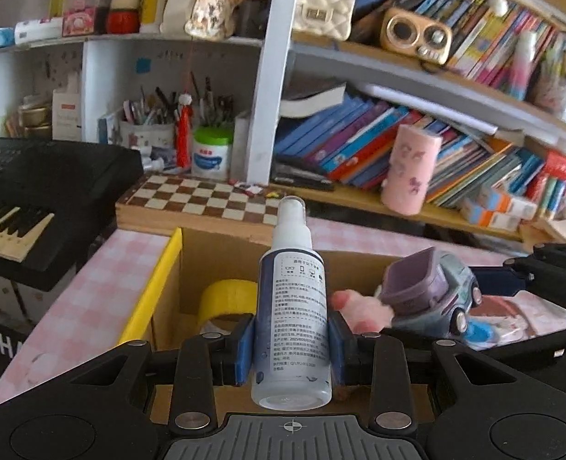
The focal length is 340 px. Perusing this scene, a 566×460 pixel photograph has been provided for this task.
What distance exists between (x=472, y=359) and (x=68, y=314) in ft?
1.331

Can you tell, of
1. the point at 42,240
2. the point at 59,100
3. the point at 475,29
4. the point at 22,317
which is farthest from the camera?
the point at 22,317

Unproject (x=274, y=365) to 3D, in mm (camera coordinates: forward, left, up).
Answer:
(114, 3, -47)

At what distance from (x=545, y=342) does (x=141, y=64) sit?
3.200 ft

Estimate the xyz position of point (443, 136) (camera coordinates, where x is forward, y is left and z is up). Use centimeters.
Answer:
(63.8, -32.9, 19.4)

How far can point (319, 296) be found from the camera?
13.6cm

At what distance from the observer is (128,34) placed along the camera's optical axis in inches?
21.82

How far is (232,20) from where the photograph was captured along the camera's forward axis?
54.2cm

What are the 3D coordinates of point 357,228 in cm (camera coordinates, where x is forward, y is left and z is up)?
(64.0, -14.1, 0.3)

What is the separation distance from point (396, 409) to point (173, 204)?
0.494 meters

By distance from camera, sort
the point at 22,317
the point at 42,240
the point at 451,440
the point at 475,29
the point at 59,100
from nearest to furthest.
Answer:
the point at 451,440
the point at 42,240
the point at 475,29
the point at 59,100
the point at 22,317

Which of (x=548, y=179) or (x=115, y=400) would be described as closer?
(x=115, y=400)

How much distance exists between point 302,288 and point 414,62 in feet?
1.751

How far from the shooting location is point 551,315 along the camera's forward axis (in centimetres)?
47.0

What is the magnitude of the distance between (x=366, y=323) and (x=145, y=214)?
1.210 feet

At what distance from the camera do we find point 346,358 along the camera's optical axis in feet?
0.319

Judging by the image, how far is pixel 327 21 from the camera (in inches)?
19.53

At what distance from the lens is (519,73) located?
0.523m

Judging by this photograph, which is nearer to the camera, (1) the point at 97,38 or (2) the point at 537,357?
(2) the point at 537,357

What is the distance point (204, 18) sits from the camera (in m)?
0.473

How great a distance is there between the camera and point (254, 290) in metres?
0.316

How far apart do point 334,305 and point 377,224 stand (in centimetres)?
42.8

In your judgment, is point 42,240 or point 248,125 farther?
point 248,125
